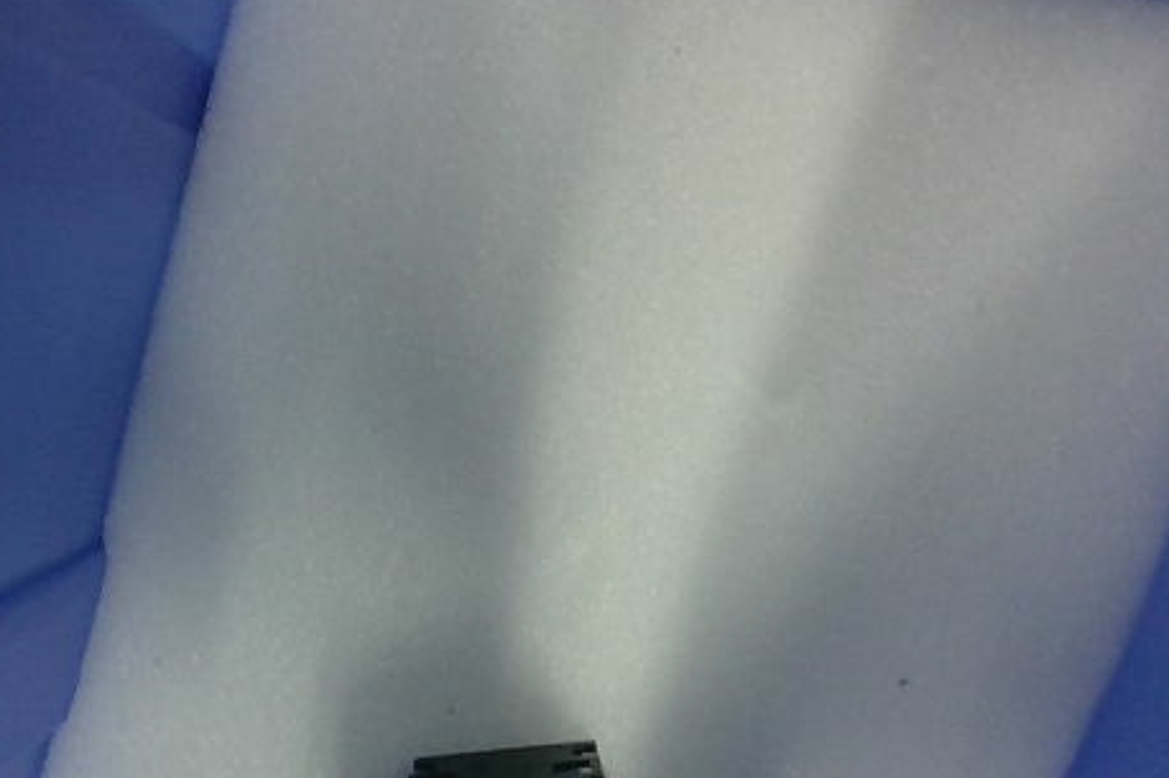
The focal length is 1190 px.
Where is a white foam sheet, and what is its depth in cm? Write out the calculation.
Pixel: (700, 327)
Opposite edges: (135, 404), (1119, 648)
Size in pixels = sqrt((1119 - 135)^2 + (648 - 404)^2) = 1014 px
True size: about 17.6 cm
Distance from the camera = focal length * true size / size in pixels = 1190 * 17.6 / 1014 = 20.7 cm
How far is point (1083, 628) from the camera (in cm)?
20.6
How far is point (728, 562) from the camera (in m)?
0.208
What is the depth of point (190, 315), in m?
0.205
